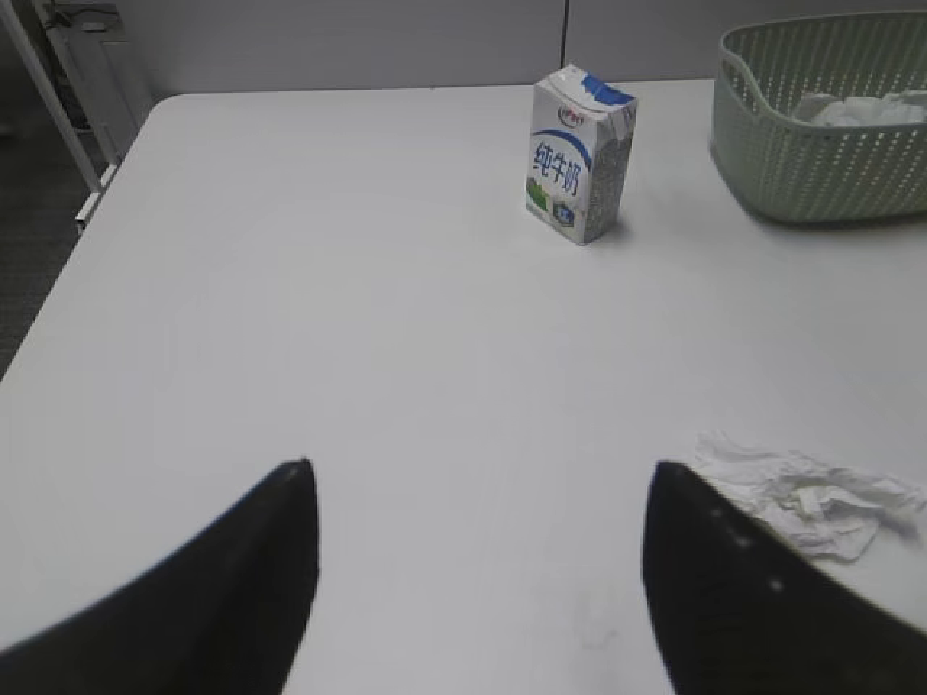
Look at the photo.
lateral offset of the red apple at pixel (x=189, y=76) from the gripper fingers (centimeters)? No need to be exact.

I can't answer that: there isn't a red apple in the photo.

Would the gripper have to move left or right to meet the loose wad at pixel (x=804, y=491)?

My answer: right.

Figure out whether the blue-topped upright white carton at pixel (x=580, y=158) lies left or right of the hand.

Pretty sure it's right.

